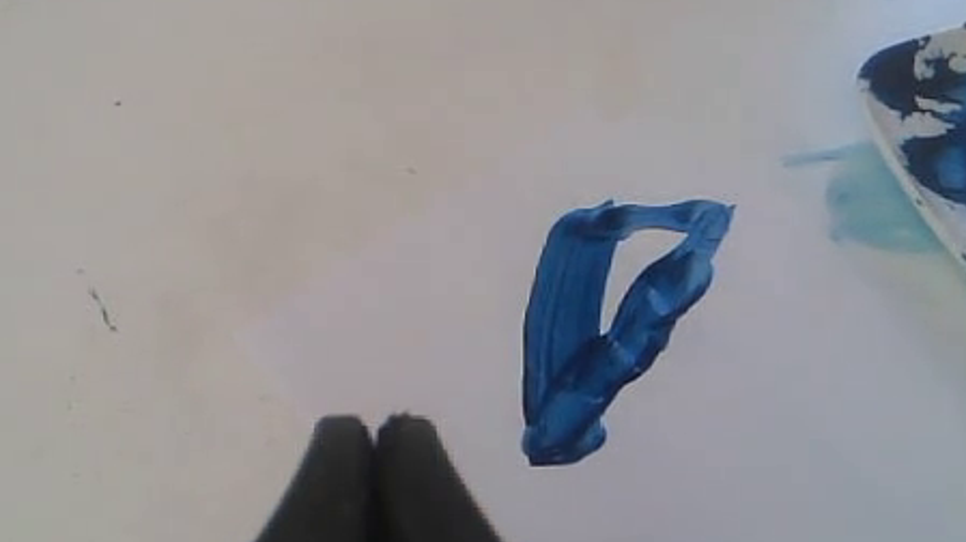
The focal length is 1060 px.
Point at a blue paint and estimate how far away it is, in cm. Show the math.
Pixel: (579, 366)
Edge pixels: (530, 301), (662, 345)
Apparent size = √((662 − 530)² + (345 − 301)²) = 139 px
Real size ≈ 5.3 cm
Distance = focal length × real size ÷ apparent size = 1060 × 5.3 ÷ 139 = 40.4 cm
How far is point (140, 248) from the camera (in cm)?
47.6
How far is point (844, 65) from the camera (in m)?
0.483
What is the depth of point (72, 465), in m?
0.401
